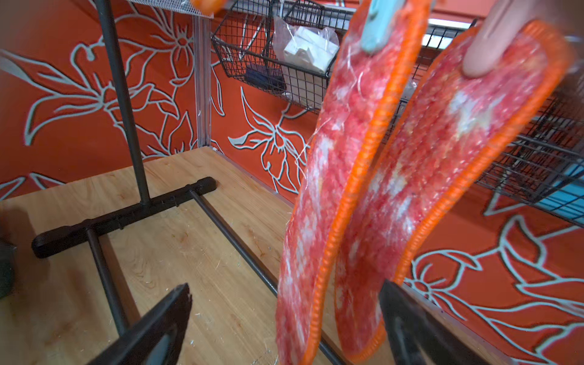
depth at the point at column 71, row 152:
49.2 cm
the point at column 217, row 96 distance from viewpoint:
65.5 cm
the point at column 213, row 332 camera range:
29.1 cm
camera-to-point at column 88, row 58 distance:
44.6 cm
